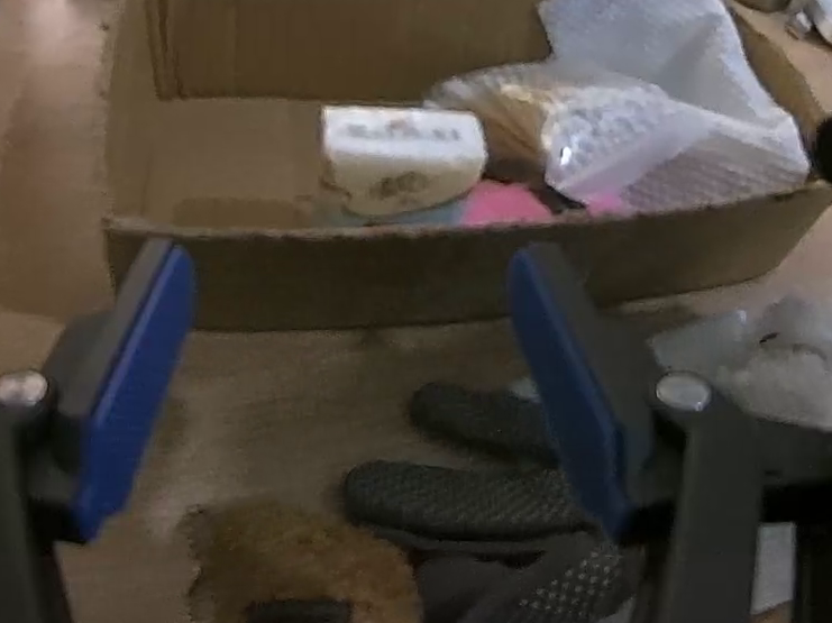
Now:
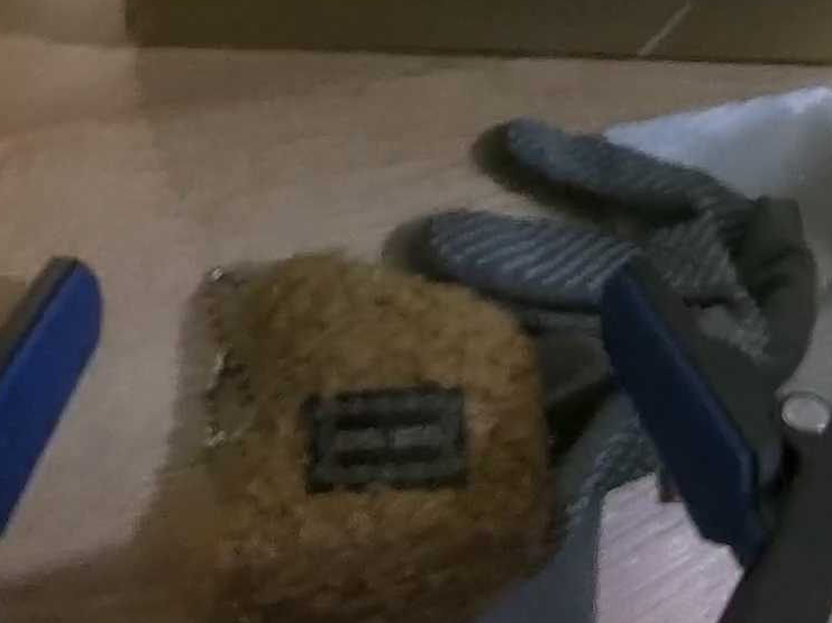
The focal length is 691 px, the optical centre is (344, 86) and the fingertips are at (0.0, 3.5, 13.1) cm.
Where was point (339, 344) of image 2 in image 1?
[270, 568]
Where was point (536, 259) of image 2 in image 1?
[436, 498]
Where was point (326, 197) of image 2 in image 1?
[282, 449]
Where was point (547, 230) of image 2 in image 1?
[449, 474]
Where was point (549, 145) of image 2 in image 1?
[456, 404]
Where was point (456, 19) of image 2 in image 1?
[380, 309]
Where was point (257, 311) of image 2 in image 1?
[218, 542]
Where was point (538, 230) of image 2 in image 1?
[442, 474]
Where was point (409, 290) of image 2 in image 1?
[322, 531]
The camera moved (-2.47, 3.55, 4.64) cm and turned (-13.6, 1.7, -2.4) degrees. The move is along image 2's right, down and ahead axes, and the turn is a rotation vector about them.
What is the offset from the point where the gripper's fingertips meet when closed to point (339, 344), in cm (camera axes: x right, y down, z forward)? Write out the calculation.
In image 1: (270, 568)
Lens distortion: too large to triangulate
Depth ≈ 10.5 cm
Right of the camera ≈ -0.1 cm
Down from the camera ≈ 4.1 cm
From the fingertips = (right, down, depth) - fingertips = (-0.1, 4.1, 10.5) - (0.0, 3.5, 13.1) = (-0.1, 0.6, -2.6) cm
If I closed now, would that point be between the fingertips? maybe
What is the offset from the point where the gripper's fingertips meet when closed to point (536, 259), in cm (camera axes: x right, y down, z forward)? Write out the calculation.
In image 1: (436, 498)
Lens distortion: large, but it mostly cancels out here
Corrected for the turn = (436, 498) rotated by (13.6, -1.7, 2.4) degrees = (395, 302)
Shift in x = 395 - 536 = -141 px
Pixels from centre = 395 - 344 = 51 px
Depth = (focal length · move right - pixels from centre · move ahead) / shift = (691 · (-2.47) - 51 · 4.64) / (-141) = (-1706.77 - 236.64) / (-141) = -1943.41 / (-141) = 13.8 cm
Right of the camera ≈ 4.0 cm
Down from the camera ≈ 3.6 cm
From the fingertips = (right, down, depth) - fingertips = (4.0, 3.6, 13.8) - (0.0, 3.5, 13.1) = (4.0, 0.1, 0.7) cm
If I closed now, would that point be between the fingertips? maybe
